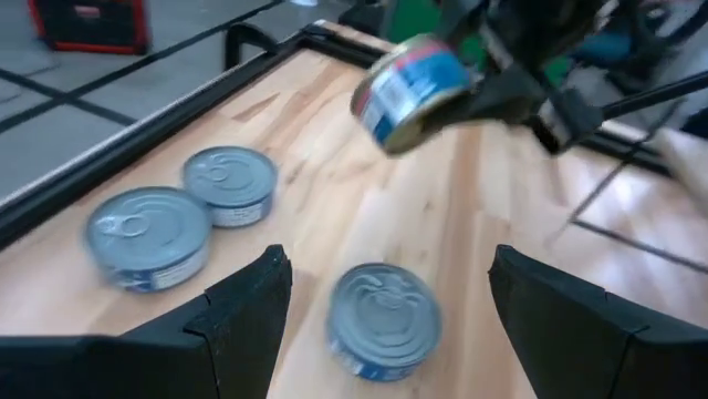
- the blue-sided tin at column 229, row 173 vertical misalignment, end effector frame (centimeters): down by 3.7
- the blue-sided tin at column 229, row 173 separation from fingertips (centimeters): 27.8
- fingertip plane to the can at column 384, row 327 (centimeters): 12.4
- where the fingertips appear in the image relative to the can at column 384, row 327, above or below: above
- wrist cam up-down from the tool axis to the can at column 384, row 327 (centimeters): down by 12.3
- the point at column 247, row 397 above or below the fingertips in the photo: below
